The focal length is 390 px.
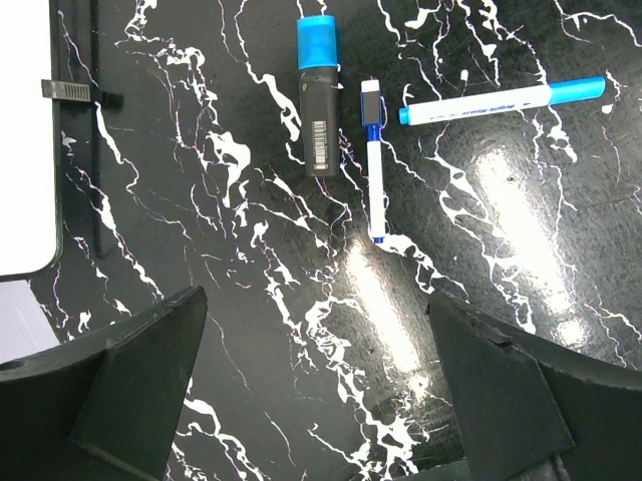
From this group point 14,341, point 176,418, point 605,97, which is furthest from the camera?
point 14,341

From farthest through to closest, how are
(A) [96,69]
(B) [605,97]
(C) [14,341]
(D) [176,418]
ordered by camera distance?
(C) [14,341]
(A) [96,69]
(B) [605,97]
(D) [176,418]

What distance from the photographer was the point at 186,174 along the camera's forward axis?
1.019 ft

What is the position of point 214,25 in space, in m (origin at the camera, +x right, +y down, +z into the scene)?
(-0.080, -0.162, 0.287)

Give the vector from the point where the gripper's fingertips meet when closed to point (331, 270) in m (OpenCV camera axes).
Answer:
(0.009, 0.000, 0.149)

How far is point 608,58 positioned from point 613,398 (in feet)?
0.874

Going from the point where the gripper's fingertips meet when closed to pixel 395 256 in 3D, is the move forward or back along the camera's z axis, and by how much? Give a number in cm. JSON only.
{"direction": "forward", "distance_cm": 13.7}

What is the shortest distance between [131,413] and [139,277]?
267 millimetres

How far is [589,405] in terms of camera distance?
61 mm

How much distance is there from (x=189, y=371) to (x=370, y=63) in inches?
9.10

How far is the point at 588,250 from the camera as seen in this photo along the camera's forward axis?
0.851 ft

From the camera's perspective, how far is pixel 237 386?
33.1cm

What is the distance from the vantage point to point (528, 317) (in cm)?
27.4

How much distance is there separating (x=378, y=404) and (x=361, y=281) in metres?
0.101

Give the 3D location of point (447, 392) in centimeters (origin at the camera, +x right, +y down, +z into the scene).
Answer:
(9.5, 11.2, 29.5)

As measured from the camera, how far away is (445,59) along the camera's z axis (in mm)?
259

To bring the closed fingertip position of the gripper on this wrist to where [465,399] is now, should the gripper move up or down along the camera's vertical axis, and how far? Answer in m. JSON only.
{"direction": "down", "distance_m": 0.025}

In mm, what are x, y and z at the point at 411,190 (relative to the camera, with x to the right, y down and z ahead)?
(63, -38, 277)

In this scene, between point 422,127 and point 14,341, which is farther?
point 14,341

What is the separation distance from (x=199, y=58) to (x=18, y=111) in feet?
0.450

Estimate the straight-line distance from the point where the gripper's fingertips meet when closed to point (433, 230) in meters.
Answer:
0.155

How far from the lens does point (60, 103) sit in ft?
1.060

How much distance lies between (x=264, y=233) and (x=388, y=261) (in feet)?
0.320

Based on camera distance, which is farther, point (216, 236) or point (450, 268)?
point (216, 236)

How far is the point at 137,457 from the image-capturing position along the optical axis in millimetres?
95

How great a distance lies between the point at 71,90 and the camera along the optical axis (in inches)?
11.37

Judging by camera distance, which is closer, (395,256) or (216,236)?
(395,256)
